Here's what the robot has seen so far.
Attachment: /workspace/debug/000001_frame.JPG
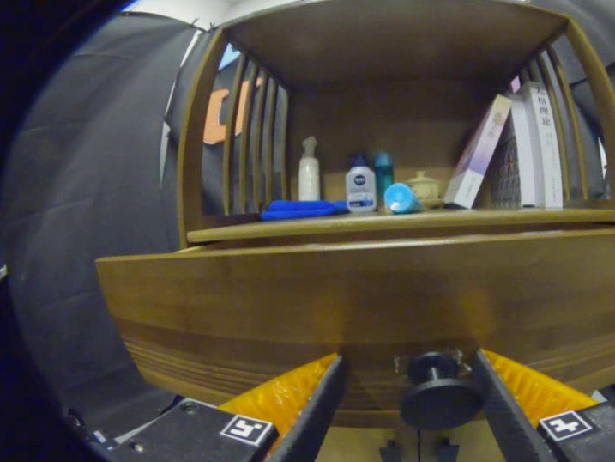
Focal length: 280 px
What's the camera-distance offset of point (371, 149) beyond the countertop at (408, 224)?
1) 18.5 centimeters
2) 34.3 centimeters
2)
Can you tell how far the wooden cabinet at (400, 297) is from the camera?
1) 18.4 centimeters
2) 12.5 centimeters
2)
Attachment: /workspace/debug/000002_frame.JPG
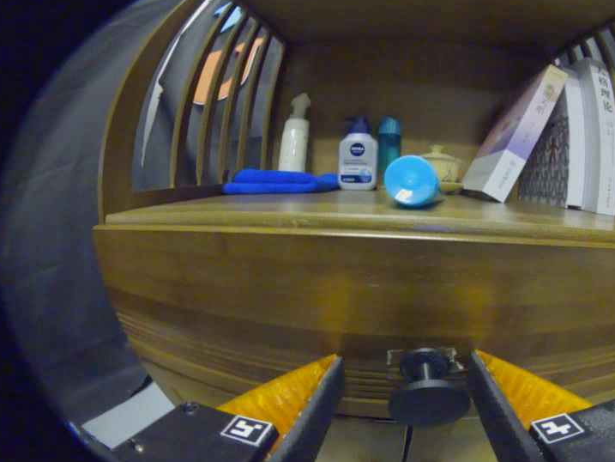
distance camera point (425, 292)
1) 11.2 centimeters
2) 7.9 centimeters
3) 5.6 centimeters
1)
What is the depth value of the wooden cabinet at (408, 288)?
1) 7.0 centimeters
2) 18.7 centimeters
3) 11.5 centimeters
3)
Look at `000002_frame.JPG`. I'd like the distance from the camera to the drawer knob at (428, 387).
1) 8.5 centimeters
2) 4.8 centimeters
1)
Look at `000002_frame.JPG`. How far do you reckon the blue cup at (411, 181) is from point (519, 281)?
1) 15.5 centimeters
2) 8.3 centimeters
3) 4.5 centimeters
2)
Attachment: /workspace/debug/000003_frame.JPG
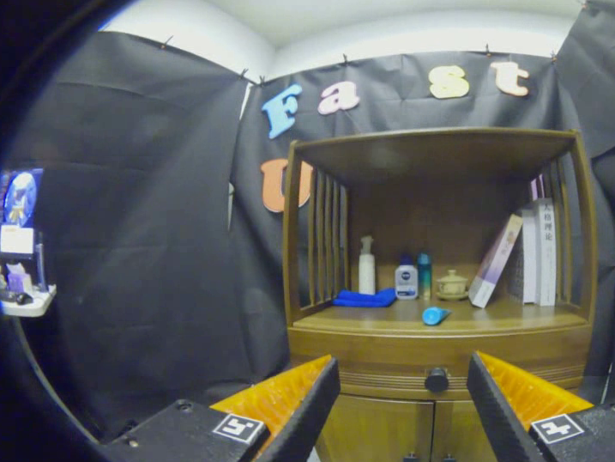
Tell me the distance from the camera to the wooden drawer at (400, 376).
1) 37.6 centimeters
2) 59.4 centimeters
1)
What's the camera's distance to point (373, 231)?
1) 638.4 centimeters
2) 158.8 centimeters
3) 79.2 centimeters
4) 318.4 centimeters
3)
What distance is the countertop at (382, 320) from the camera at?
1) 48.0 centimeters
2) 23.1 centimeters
1)
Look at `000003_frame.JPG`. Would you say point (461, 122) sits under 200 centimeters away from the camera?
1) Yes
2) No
1)
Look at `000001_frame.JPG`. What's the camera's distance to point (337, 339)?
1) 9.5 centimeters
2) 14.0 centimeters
2)
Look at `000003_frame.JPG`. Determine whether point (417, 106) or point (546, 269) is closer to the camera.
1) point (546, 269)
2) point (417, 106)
1)
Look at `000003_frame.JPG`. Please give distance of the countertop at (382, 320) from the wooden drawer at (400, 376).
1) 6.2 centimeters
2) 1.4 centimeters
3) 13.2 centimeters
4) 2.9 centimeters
3)
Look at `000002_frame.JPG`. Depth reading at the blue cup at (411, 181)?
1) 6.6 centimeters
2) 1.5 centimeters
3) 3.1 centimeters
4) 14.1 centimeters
4)
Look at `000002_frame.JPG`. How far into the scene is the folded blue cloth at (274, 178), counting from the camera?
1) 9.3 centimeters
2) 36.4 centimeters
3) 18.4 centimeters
2)
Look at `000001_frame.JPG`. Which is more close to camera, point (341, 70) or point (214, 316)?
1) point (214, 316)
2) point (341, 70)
1)
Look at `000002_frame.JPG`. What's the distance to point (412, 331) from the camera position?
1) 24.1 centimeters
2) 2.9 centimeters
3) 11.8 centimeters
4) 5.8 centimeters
3)
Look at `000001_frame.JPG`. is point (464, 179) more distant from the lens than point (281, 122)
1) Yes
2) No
2)
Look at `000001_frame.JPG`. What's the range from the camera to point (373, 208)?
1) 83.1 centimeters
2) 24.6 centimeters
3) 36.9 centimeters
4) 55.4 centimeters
4)
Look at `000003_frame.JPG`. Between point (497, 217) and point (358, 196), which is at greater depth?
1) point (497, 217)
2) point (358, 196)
2)
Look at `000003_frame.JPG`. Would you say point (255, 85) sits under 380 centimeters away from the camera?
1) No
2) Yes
2)
